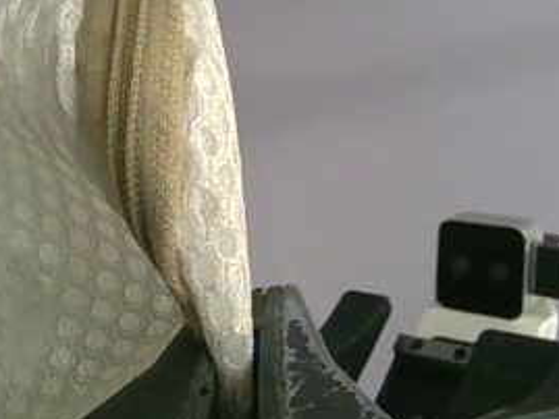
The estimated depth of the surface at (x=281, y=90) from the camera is 32 inches.
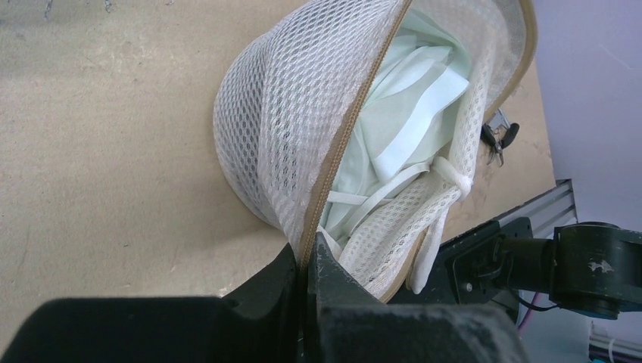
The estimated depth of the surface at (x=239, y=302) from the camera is 3 inches.
